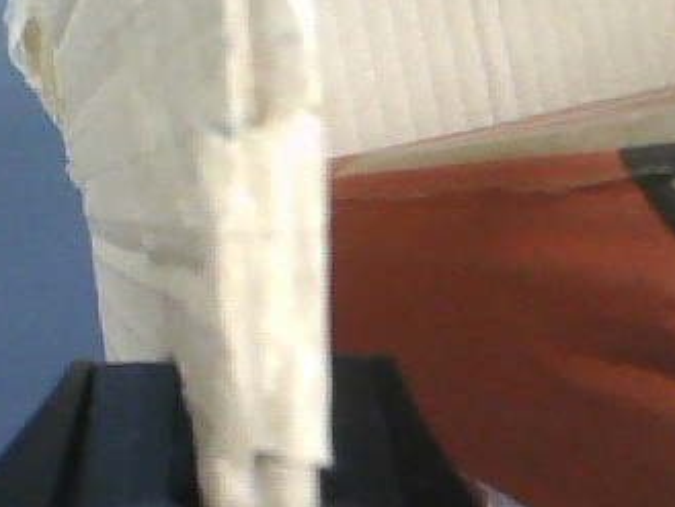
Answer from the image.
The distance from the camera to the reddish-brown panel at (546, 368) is 159 mm.
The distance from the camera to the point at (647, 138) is 127 mm.
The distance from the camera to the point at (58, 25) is 161 mm.
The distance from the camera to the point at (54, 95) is 191 mm.
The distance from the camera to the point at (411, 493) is 88 mm.
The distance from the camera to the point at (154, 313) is 118 mm.
